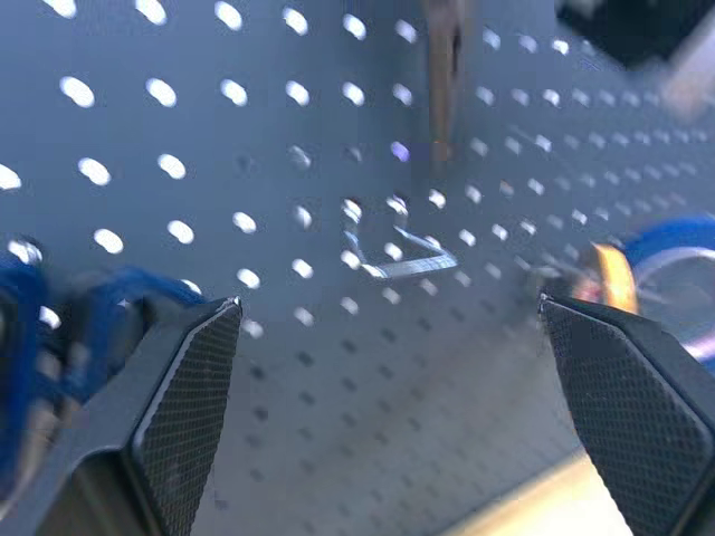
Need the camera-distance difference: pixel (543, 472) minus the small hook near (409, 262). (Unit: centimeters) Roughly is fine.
17
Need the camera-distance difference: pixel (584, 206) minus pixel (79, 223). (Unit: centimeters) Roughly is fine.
11
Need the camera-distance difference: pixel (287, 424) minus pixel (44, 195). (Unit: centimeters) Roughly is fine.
8
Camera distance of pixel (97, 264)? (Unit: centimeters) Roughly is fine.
14
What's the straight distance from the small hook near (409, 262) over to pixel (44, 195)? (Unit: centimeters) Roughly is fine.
14
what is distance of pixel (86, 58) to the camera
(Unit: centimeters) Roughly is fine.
12
